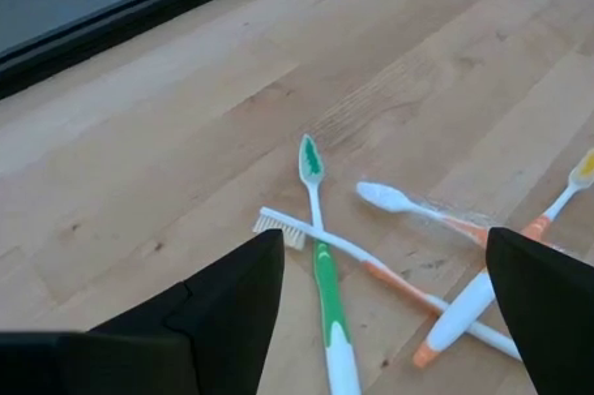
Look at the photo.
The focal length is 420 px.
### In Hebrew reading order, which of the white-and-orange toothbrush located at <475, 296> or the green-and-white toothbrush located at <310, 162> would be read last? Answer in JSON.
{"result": "the green-and-white toothbrush"}

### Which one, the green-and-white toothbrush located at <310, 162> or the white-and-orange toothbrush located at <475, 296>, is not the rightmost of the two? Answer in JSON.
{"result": "the green-and-white toothbrush"}

